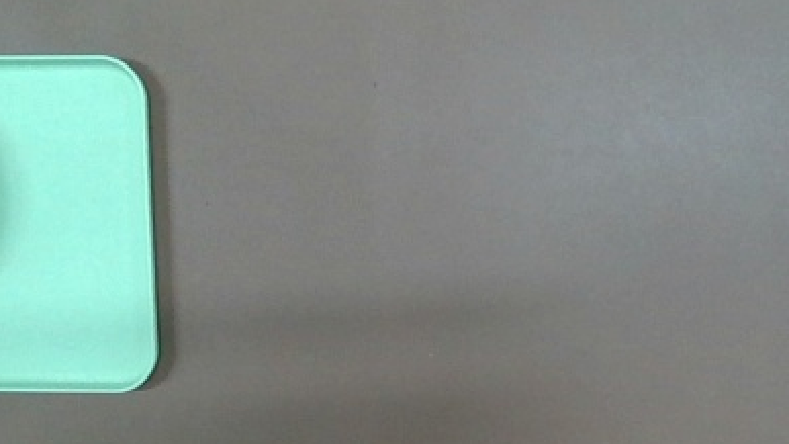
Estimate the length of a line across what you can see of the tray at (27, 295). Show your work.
Real size: about 26.5 cm
Opposite edges: (8, 58), (8, 389)
Size in the image = 389 - 58 = 331 px
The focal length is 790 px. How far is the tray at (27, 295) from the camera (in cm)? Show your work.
Distance = focal length * real size / size in the image = 790 * 26.5 / 331 = 63.2 cm
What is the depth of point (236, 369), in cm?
63.6
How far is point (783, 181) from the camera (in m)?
0.606
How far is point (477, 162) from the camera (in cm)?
61.3
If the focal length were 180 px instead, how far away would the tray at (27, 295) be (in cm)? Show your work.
Distance = focal length * real size / size in the image = 180 * 26.5 / 331 = 14.4 cm
